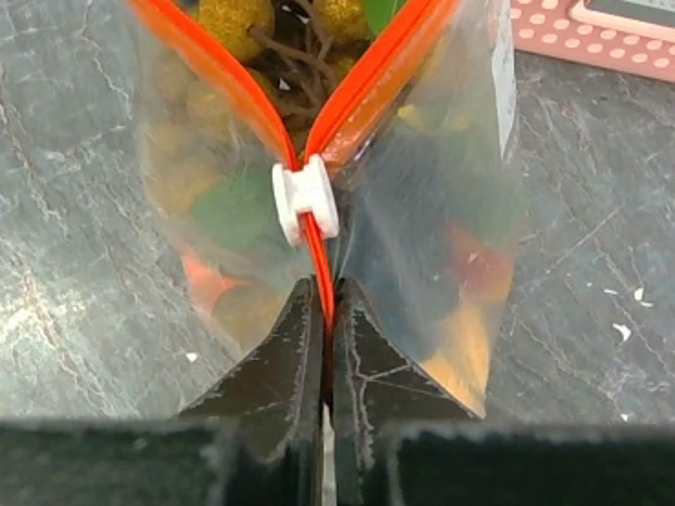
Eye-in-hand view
[request] So which is further, the spot at pixel (130,198) or the spot at pixel (299,26)?
[reply] the spot at pixel (130,198)
[request] Give the range difference of the spot at pixel (567,258) relative to the spot at pixel (125,380). Answer in cm. No need to be exact.
[reply] 6 centimetres
[request] Find out if the spot at pixel (642,349) is farther than 17 centimetres from the camera
[reply] yes
[request] How far away does the spot at pixel (655,28) sit from the point where this was shot, in cm? No need to be exact.
[reply] 39 centimetres
[request] What's the camera depth reading for the spot at pixel (37,44), in cm? No need to be exact.
[reply] 38 centimetres
[request] Let me check the distance from the spot at pixel (655,28) to the spot at pixel (37,44). Answer in cm. No need to be exact.
[reply] 34 centimetres
